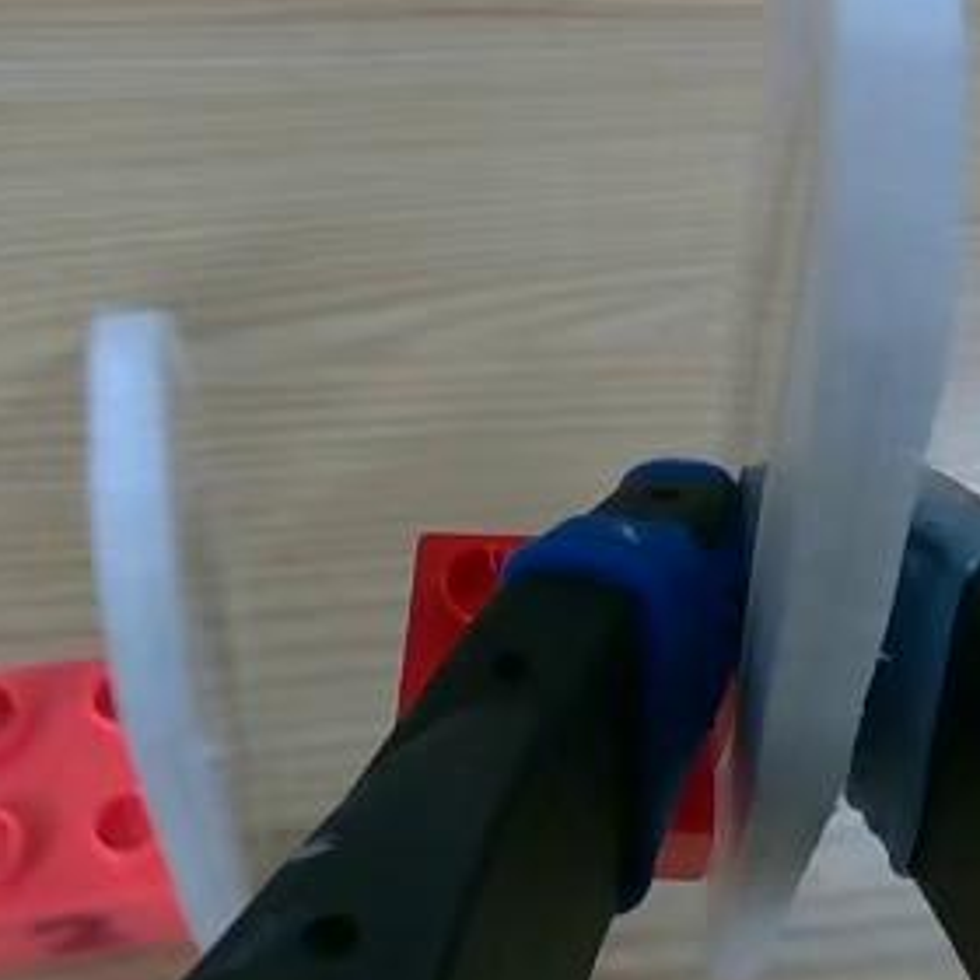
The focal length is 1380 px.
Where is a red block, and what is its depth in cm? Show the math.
Location: (5, 817)
Endpoints: (14, 671), (56, 952)
Size in pixels = √((56 − 14)² + (952 − 671)²) = 284 px
Real size ≈ 3.4 cm
Distance from the camera = focal length × real size ÷ size in pixels = 1380 × 3.4 ÷ 284 = 16.5 cm
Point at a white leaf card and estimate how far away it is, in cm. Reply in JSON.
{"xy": [859, 229], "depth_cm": 8.6}
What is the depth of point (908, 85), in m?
0.085
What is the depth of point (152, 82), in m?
0.257
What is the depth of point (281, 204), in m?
0.246
